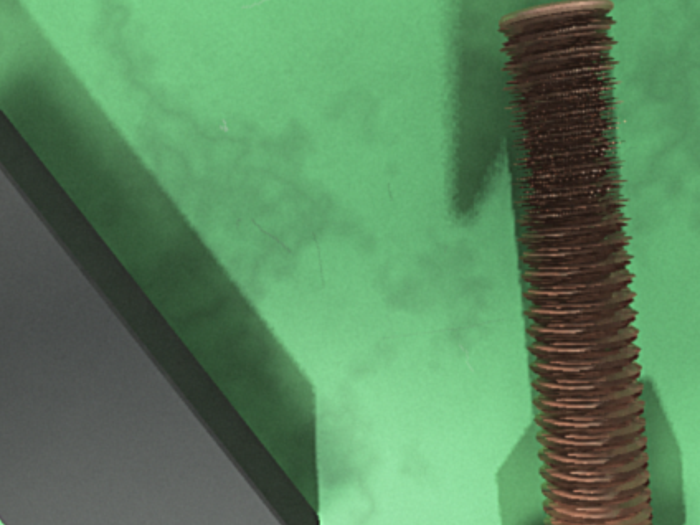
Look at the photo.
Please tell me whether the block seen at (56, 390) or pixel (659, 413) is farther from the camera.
It would be pixel (659, 413).
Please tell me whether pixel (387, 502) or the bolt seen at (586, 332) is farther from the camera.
It would be pixel (387, 502).
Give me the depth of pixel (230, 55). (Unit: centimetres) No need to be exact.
The camera is 18 centimetres from pixel (230, 55).
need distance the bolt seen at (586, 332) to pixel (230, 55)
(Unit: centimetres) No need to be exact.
I get 8 centimetres.
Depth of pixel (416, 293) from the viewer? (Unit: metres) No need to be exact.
0.18 metres.
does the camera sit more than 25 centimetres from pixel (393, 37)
nope
